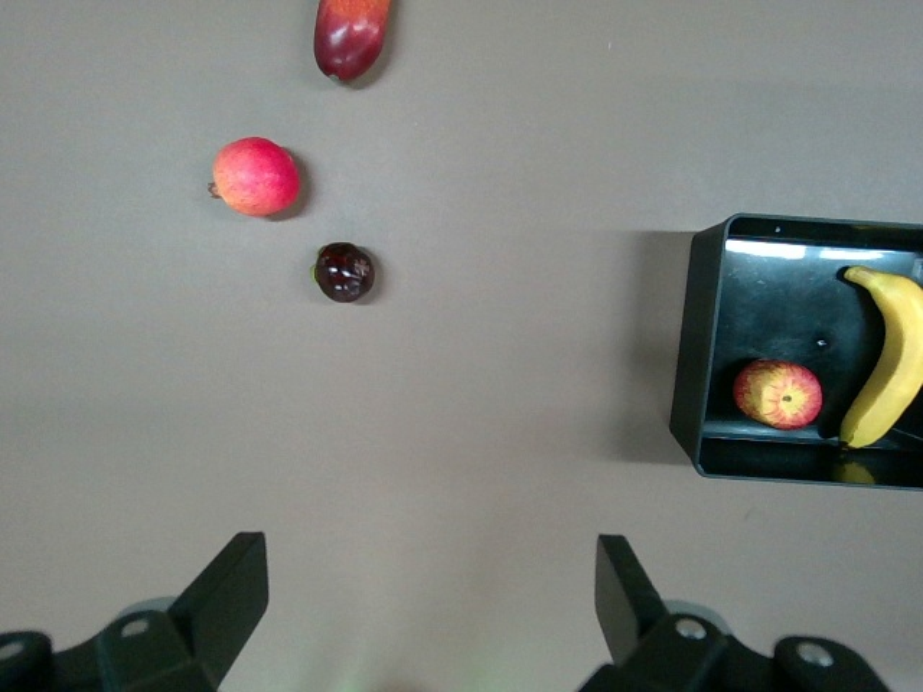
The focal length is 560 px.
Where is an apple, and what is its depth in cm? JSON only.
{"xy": [779, 394], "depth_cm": 54.4}
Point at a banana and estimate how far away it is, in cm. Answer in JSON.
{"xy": [889, 361], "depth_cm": 57.3}
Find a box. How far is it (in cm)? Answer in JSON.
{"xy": [692, 346], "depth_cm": 55.5}
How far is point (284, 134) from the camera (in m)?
0.582
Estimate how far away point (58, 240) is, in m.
0.605
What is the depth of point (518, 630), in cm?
65.9
